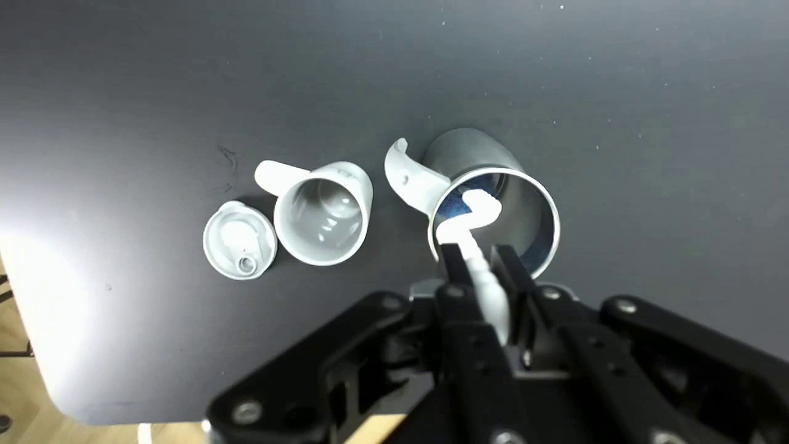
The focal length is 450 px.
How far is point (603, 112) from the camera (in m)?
0.492
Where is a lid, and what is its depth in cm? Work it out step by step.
Location: (241, 241)
Edges: (212, 216), (267, 268)
Span in pixels = sqrt((267 - 212)**2 + (268 - 216)**2) = 76 px
Physical span ~ 8.9 cm
Depth = focal length * physical span / span in pixels = 450 * 8.9 / 76 = 52.7 cm
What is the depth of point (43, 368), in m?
0.622
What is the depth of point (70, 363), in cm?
61.7
